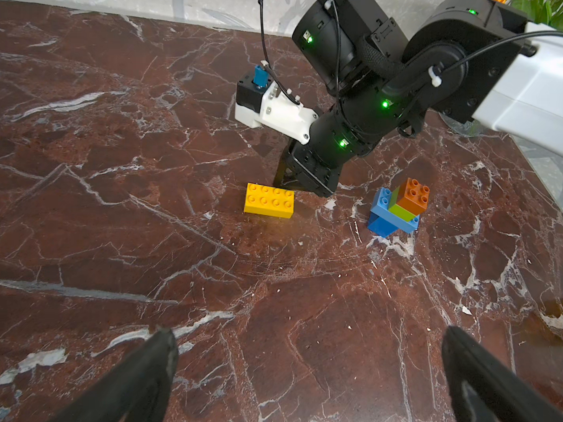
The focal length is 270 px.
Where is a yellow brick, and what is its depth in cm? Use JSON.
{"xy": [267, 201], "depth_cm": 34.7}
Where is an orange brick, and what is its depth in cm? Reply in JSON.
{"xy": [411, 194], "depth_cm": 32.7}
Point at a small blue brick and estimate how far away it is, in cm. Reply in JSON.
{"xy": [379, 209], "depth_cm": 36.2}
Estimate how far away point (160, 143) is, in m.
0.359
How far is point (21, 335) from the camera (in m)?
0.233
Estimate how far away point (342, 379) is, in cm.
29.9
